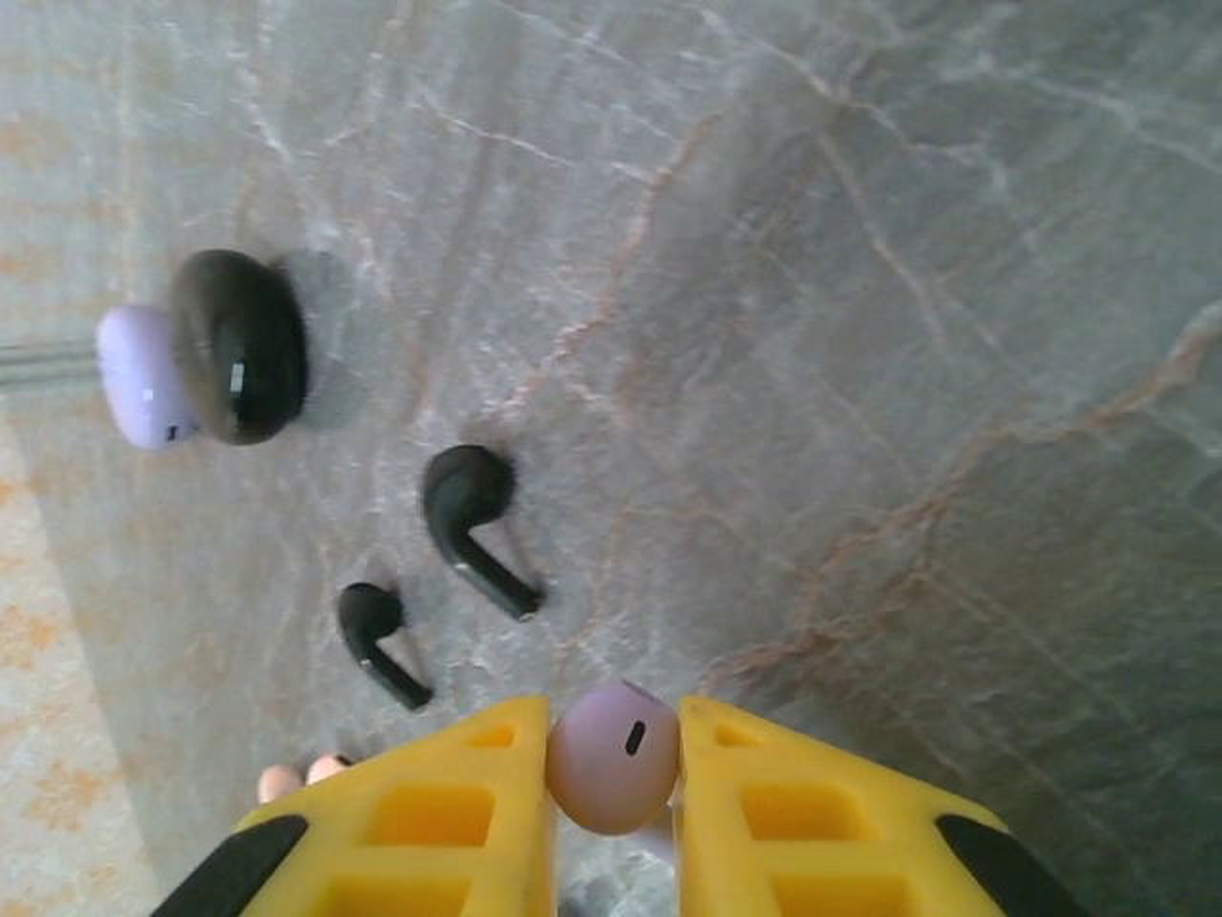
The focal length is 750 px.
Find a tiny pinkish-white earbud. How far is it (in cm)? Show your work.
Position in the image: (613, 749)
Edges: (612, 682), (612, 833)
Span in pixels = 833 - 682 = 151 px
Physical span ≈ 1.8 cm
Depth = focal length * physical span / span in pixels = 750 * 1.8 / 151 = 8.9 cm
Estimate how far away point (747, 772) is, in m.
0.071
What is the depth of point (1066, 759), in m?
0.075
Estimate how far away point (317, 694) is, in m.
0.226
